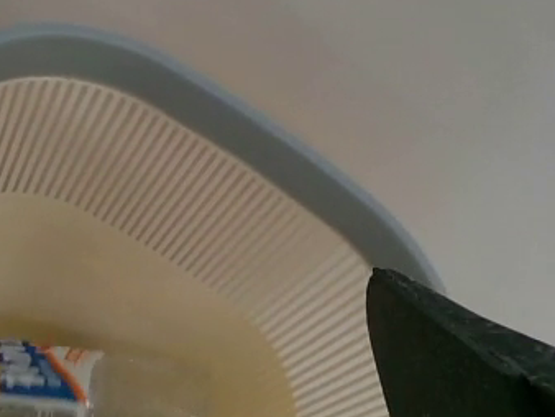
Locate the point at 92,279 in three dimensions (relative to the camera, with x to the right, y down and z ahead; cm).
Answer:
(-10.7, 4.1, 36.2)

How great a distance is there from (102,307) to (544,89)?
0.837 ft

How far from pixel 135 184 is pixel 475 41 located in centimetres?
16.6

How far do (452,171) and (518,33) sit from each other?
0.237ft

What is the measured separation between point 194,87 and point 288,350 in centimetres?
14.1

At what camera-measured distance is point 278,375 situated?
0.336 m

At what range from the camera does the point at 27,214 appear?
32.5 cm

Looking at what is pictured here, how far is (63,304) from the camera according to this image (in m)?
0.372

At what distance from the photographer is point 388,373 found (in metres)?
0.137

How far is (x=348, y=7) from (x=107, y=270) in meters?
0.191

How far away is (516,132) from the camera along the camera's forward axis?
0.299 m

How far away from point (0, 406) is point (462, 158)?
0.892 ft

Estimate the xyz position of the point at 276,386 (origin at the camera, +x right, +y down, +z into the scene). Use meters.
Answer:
(-0.001, 0.093, 0.338)

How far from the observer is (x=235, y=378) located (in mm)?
357

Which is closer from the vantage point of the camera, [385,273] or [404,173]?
[385,273]

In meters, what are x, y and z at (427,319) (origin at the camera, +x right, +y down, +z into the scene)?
(0.025, 0.019, 0.113)

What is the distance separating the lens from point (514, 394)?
0.276 ft

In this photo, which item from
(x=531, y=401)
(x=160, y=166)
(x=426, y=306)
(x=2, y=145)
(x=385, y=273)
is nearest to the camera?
(x=531, y=401)

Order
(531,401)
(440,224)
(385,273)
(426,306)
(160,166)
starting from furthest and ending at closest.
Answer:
(440,224)
(160,166)
(385,273)
(426,306)
(531,401)

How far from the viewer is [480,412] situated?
0.307ft

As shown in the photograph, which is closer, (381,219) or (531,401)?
(531,401)

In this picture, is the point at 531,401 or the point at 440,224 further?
the point at 440,224

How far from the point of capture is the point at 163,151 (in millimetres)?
296
